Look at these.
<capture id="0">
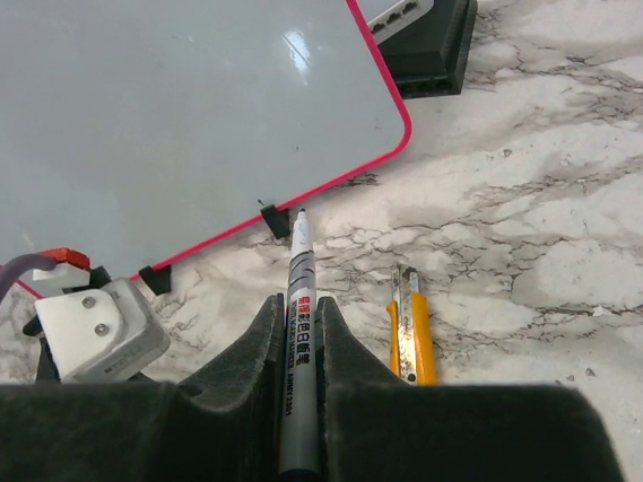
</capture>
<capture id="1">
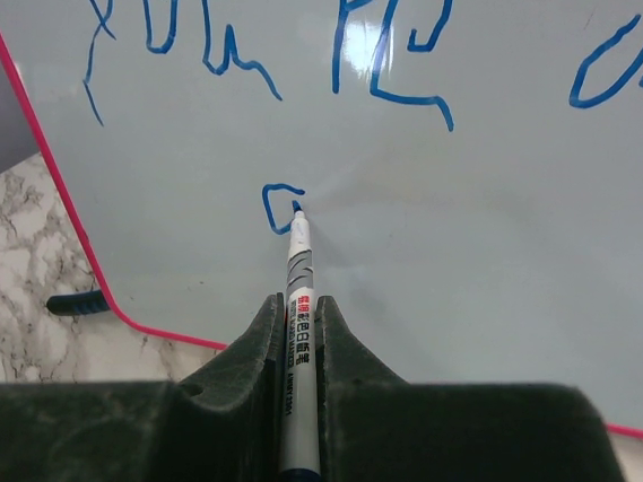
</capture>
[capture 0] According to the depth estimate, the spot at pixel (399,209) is 36.1 cm from the camera.
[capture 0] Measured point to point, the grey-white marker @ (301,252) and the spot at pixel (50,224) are 33.9 cm apart.
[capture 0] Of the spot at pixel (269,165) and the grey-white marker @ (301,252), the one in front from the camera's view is the grey-white marker @ (301,252).
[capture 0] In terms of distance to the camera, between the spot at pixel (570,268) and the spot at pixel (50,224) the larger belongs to the spot at pixel (50,224).
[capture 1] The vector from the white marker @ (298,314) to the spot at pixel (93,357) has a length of 25.5 cm.
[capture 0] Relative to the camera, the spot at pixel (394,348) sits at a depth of 30.1 cm.
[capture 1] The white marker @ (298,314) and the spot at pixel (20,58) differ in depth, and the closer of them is the white marker @ (298,314).
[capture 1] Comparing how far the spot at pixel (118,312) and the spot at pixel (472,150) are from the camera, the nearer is the spot at pixel (472,150).
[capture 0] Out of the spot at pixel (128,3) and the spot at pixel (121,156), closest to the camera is the spot at pixel (128,3).
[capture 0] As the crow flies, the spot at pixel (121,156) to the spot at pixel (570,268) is 34.6 cm.
